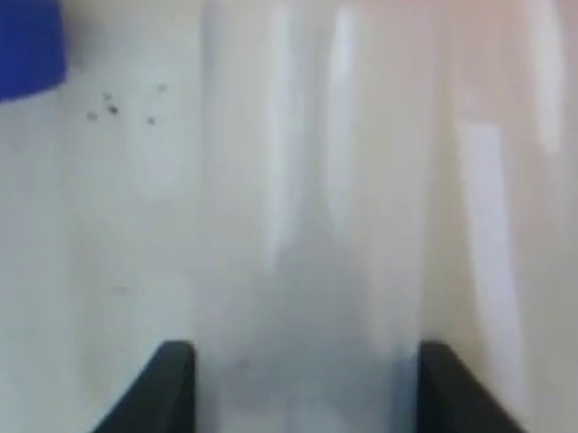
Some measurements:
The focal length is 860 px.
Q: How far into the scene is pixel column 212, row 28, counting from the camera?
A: Around 12.3 centimetres.
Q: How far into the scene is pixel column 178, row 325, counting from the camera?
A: Around 13.6 centimetres.
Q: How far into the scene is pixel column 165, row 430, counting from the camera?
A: Around 9.9 centimetres.
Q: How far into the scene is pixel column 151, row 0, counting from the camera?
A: Around 12.3 centimetres.
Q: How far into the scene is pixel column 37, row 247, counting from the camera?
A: Around 13.4 centimetres.
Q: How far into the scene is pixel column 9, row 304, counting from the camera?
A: Around 13.7 centimetres.
